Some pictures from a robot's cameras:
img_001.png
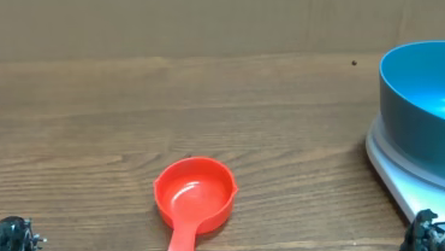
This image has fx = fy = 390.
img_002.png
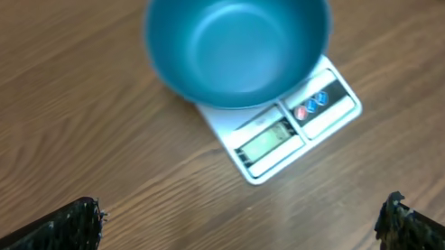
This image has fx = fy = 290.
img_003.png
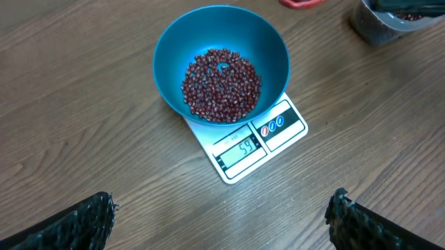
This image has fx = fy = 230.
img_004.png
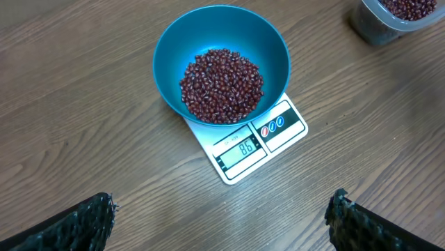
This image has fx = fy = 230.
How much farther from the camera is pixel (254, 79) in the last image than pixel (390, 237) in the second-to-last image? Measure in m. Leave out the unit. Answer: 0.27
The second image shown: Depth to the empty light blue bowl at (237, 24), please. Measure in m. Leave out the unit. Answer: 0.33
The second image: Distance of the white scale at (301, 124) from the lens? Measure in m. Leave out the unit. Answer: 0.32
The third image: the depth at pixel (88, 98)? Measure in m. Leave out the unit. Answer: 0.37
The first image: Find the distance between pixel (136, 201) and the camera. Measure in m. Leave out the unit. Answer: 0.35
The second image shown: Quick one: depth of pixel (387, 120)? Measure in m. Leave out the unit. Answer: 0.32
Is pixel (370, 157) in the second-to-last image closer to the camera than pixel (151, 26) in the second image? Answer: nope
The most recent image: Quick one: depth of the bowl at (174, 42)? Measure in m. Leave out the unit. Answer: 0.31
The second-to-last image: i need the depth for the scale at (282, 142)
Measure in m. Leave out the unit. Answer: 0.34
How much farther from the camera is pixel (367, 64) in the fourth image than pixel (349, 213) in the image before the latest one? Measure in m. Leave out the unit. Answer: 0.31
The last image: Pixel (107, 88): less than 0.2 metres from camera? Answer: nope
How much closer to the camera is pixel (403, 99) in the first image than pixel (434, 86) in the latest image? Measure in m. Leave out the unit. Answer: 0.10
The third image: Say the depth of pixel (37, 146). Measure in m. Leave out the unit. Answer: 0.35
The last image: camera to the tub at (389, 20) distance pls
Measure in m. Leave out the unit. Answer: 0.34
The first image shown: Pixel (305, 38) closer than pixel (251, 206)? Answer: nope
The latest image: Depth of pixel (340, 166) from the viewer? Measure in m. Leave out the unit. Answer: 0.34
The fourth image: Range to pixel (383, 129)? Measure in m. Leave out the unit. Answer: 0.36
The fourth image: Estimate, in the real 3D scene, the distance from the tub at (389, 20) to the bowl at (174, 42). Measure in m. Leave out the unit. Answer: 0.32
